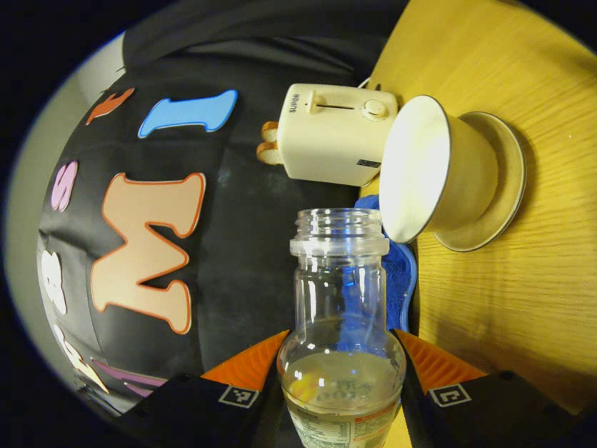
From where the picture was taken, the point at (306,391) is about 6.8 cm away.
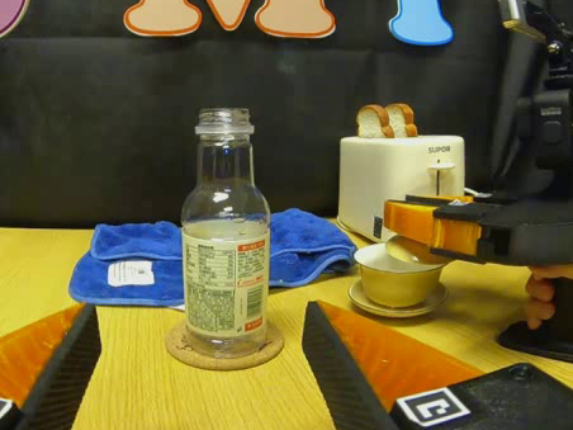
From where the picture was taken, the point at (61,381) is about 9.9 cm away.
